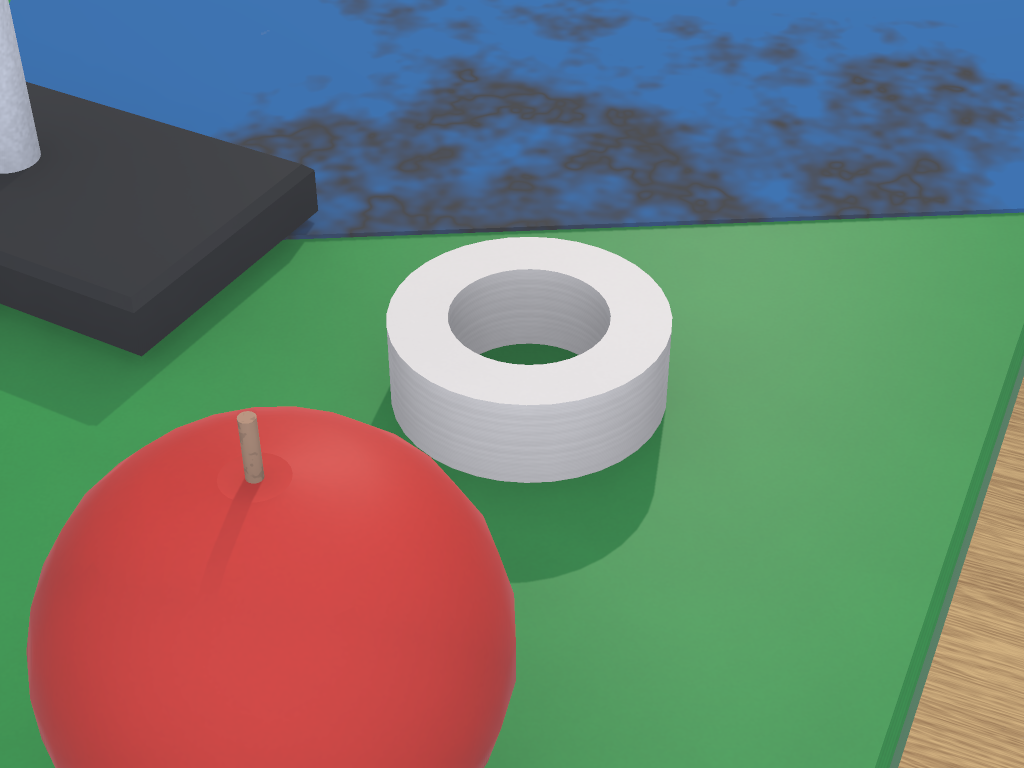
(1) Which of pixel <421, 592> and pixel <938, 307> is at the front, depth-wise? Format: JSON
Solution: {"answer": "pixel <421, 592>"}
(2) Depth to pixel <315, 687>, please. Give it in cm. Format: JSON
Solution: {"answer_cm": 19.6}
(3) Does pixel <579, 258> sit beyond the 17 centimeters mark from the camera? Format: JSON
Solution: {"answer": true}
(4) From the camera's point of view, is pixel <707, 483> or pixel <165, 740> farther away? Format: JSON
Solution: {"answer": "pixel <707, 483>"}
(5) Checking: how far is pixel <21, 297> from my camera right now in cm? Format: JSON
Solution: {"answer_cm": 33.8}
